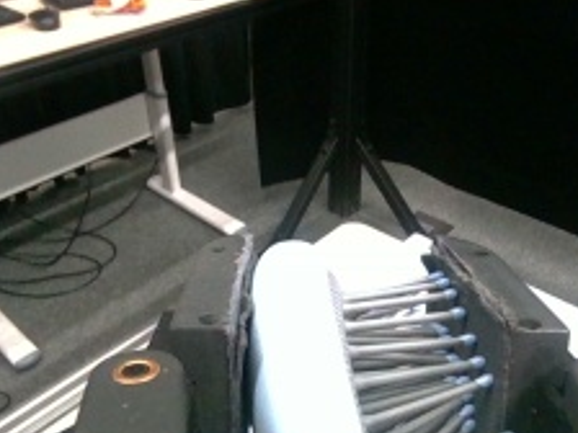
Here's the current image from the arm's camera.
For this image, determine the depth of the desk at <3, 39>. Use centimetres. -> 114.7 cm
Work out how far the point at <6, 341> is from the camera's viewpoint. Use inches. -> 55.6 in
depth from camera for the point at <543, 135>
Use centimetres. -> 146.8 cm
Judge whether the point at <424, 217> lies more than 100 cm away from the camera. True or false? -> true
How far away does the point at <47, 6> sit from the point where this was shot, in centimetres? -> 134.0 cm
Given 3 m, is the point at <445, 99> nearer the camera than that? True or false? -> true
